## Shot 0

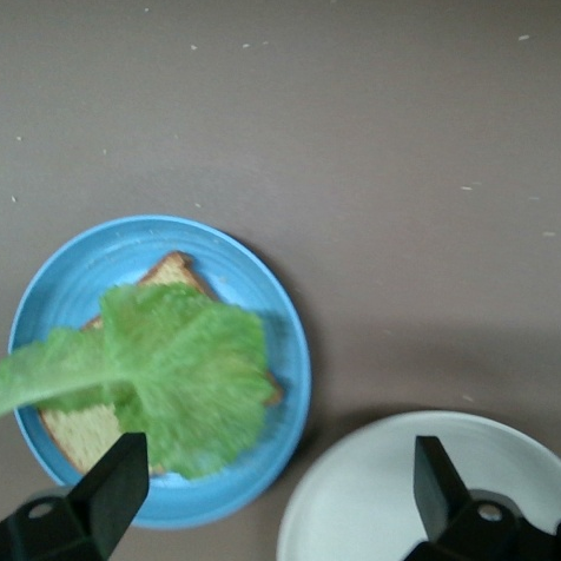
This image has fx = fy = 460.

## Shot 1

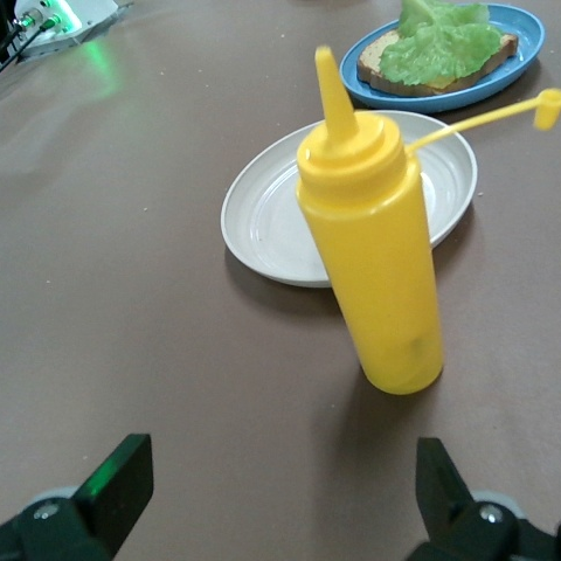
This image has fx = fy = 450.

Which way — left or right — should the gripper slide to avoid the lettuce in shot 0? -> Right
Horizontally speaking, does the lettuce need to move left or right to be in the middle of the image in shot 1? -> Left
